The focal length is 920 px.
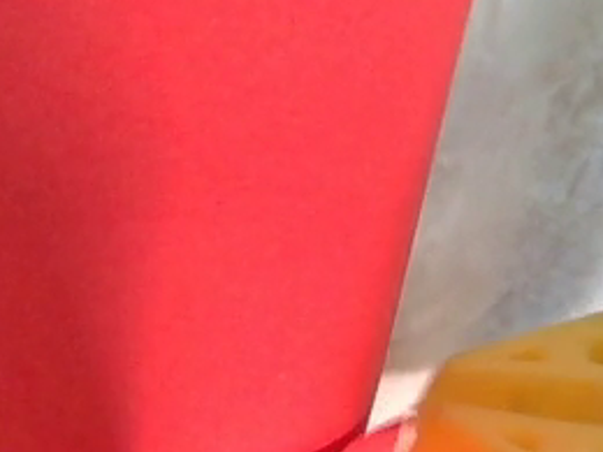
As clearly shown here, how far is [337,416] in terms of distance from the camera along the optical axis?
0.395ft

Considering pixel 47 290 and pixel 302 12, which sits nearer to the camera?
pixel 47 290

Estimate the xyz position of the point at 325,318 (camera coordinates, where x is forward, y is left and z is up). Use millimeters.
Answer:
(113, -3, -11)

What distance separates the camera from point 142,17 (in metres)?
0.077

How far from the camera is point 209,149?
0.088m

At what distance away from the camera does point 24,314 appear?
0.073 metres

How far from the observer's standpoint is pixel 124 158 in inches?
3.09

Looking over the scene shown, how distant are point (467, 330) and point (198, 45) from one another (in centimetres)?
10.8

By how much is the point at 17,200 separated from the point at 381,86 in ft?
0.177

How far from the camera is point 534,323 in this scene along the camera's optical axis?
0.661 feet

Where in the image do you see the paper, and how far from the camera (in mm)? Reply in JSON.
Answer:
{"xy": [177, 128], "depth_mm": 83}

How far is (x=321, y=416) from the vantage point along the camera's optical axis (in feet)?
0.382

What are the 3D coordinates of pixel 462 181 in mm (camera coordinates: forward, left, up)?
(156, -25, 7)

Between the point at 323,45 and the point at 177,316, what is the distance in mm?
33

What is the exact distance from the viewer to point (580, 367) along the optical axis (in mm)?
132

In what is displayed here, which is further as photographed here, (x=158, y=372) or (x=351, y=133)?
(x=351, y=133)

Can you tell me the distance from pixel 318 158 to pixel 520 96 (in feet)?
0.225
